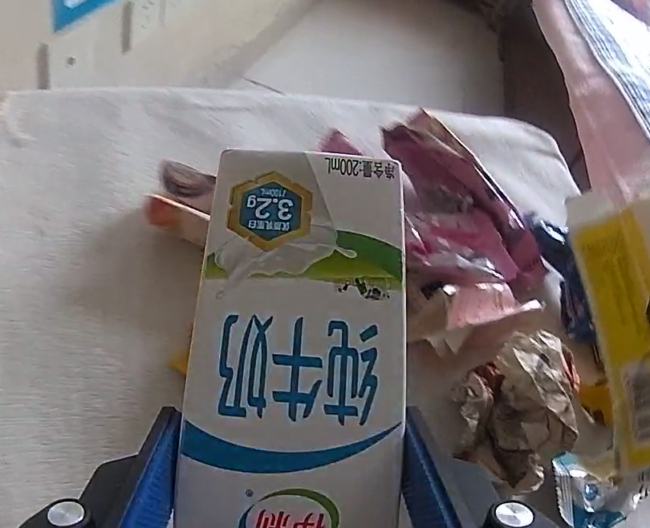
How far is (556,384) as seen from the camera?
0.732ft

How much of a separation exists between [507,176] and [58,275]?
0.374 m

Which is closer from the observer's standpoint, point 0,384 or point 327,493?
point 327,493

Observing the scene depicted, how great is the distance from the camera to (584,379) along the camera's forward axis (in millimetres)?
313

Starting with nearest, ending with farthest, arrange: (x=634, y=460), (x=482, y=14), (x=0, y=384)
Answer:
(x=634, y=460), (x=0, y=384), (x=482, y=14)

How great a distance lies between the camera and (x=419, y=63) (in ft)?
5.016

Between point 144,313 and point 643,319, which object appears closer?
point 643,319

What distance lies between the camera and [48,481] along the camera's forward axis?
177 millimetres

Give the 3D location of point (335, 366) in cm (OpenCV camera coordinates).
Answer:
(0.2, 2.3, 11.0)

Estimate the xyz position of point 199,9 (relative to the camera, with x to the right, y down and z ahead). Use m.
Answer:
(-0.219, -0.469, 0.794)

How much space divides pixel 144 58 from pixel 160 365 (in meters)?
0.637

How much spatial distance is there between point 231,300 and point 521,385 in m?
0.171

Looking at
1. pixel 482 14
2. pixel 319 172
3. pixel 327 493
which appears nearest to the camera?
pixel 327 493

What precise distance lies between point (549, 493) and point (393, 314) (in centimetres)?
21.8

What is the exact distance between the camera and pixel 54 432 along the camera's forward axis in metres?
0.191

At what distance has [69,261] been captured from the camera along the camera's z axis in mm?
245

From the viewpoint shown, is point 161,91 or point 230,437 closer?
point 230,437

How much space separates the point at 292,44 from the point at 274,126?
1124mm

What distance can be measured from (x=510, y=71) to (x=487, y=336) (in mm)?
1589

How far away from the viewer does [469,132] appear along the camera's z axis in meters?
0.444

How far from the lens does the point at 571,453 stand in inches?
10.54

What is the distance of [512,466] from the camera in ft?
0.765

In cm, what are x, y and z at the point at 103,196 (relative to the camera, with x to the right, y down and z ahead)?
(-13.4, -4.3, 27.8)
